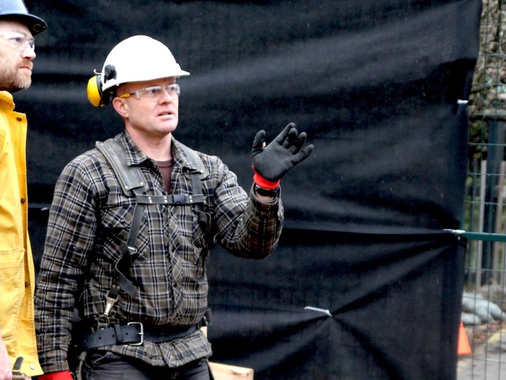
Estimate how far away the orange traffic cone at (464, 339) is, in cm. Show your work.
Edge pixels: (462, 321), (462, 356)
Real size ≈ 19.0 cm
Apparent size = 356 - 321 = 35 px
Focal length ≈ 1660 px
Depth = focal length · real size / apparent size = 1660 · 19.0 / 35 = 901.1 cm
